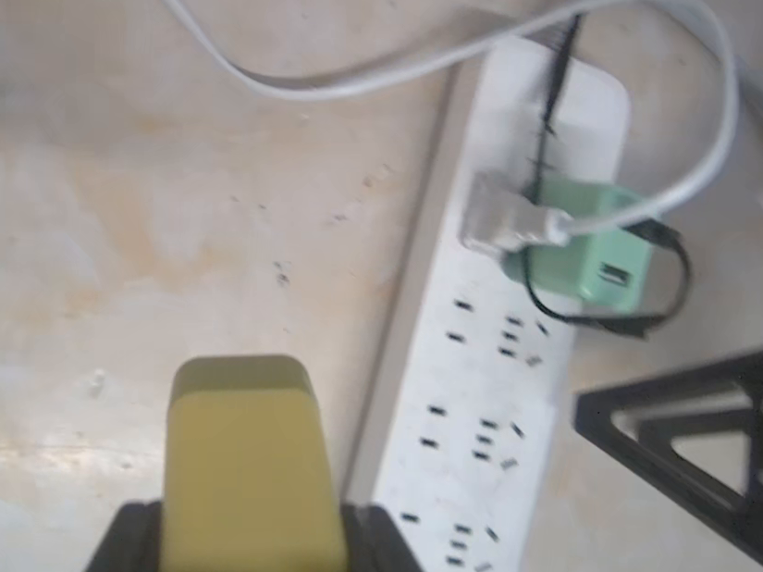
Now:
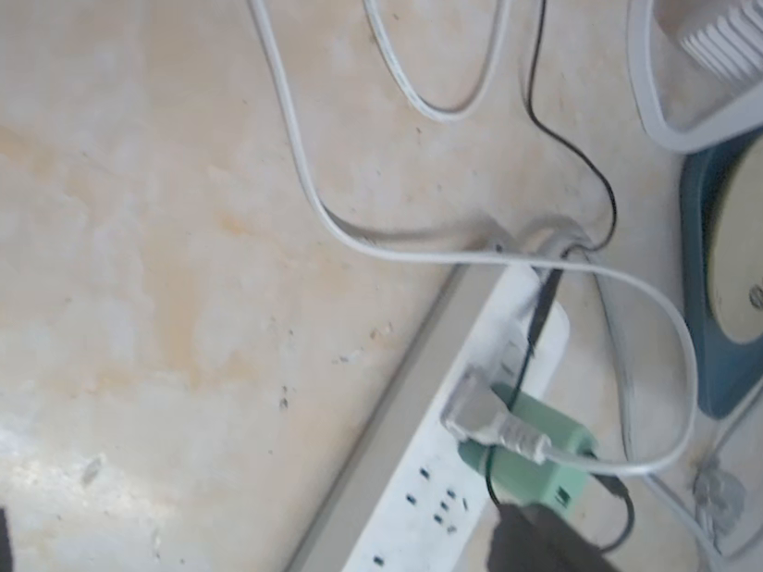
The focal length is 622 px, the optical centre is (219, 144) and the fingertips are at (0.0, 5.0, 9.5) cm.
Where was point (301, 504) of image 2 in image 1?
[349, 377]
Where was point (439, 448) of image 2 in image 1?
[473, 273]
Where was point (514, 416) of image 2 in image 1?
[533, 206]
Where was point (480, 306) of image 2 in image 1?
[471, 105]
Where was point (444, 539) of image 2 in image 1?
[525, 373]
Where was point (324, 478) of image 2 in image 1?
[365, 345]
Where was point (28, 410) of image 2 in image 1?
[14, 345]
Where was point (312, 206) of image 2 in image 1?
[230, 75]
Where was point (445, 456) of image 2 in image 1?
[485, 280]
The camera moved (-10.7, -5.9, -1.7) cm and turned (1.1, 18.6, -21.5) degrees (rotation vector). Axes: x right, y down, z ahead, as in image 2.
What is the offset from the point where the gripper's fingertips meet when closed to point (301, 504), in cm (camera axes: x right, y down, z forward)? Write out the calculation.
Same point in image 1: (349, 377)
Lens distortion: small
Without the rotation = (349, 377) rotated by (-1.1, -18.6, 21.5) degrees = (51, 386)
Disparity in x = 51 - 301 = -250 px
Pixels from centre = 51 - 219 = -168 px
Depth = (focal length × move right - pixels from centre × move ahead) / disparity = (622 × (-10.7) - (-168) × (-1.7)) / (-250) = (-6655.4 - 285.6) / (-250) = -6941 / (-250) = 27.8 cm
Right of the camera ≈ 3.6 cm
Down from the camera ≈ 15.0 cm
Offset = (right, down, depth) - fingertips = (3.6, 15.0, 27.8) - (0.0, 5.0, 9.5) = (3.6, 10.0, 18.3) cm
Would closing now pinch that exact spot? no
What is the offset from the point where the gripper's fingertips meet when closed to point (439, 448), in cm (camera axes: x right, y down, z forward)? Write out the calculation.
Same point in image 1: (473, 273)
Lens distortion: small
Without the rotation = (473, 273) rotated by (-1.1, -18.6, 21.5) degrees = (201, 320)
Disparity in x = 201 - 439 = -238 px
Pixels from centre = 201 - 219 = -18 px
Depth = (focal length × move right - pixels from centre × move ahead) / disparity = (622 × (-10.7) - (-18) × (-1.7)) / (-238) = (-6655.4 - 30.6) / (-238) = -6686 / (-238) = 28.1 cm
Right of the camera ≈ 9.9 cm
Down from the camera ≈ 12.8 cm
Offset = (right, down, depth) - fingertips = (9.9, 12.8, 28.1) - (0.0, 5.0, 9.5) = (9.9, 7.8, 18.6) cm
Would closing now pinch that exact spot? no
